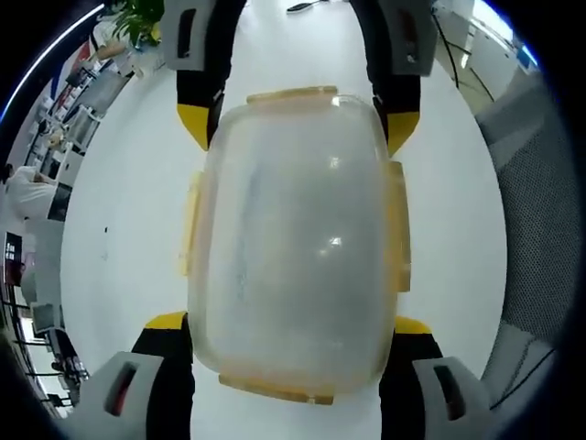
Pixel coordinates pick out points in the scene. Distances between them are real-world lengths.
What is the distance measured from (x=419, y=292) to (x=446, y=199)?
9.0 cm

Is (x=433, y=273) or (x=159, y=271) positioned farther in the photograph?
(x=159, y=271)

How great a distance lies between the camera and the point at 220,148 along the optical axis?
12.3 centimetres

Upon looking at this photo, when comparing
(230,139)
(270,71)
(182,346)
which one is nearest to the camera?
(182,346)

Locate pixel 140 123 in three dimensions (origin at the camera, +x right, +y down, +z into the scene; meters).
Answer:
(-0.328, -0.227, 0.284)

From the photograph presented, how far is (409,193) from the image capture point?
147mm

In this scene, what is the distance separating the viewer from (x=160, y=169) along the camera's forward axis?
221 mm

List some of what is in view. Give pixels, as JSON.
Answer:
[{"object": "white desk", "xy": [119, 228]}]

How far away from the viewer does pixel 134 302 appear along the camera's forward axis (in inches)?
7.41

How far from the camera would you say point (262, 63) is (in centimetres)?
22.9

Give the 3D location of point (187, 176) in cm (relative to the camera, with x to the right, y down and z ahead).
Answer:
(-12.2, -6.0, 20.3)

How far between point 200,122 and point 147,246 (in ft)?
0.617

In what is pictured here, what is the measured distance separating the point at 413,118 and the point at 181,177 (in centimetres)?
23.6

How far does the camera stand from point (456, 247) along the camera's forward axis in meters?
0.127

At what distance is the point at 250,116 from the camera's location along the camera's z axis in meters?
0.126

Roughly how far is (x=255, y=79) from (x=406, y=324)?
322 millimetres

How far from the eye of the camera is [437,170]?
5.68 inches

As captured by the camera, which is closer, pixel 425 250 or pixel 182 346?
pixel 182 346
